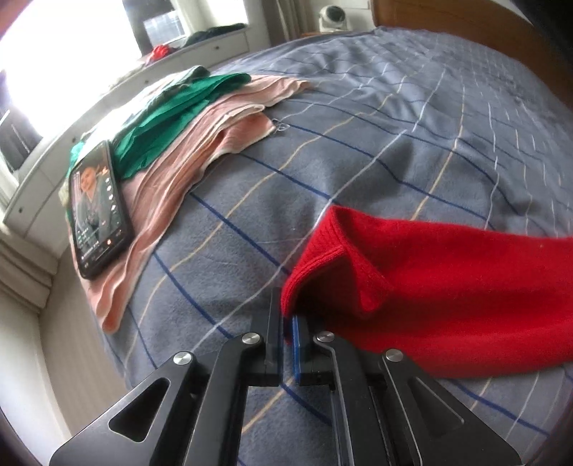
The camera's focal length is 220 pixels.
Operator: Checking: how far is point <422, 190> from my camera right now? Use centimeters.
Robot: In this image, the depth of point <422, 190> is roughly 12.8 centimetres.
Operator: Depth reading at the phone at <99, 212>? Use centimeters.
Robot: The camera sees the phone at <99, 212> at a depth of 15.4 centimetres.
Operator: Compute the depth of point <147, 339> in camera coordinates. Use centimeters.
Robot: The estimated depth of point <147, 339> from the camera is 11.3 centimetres.
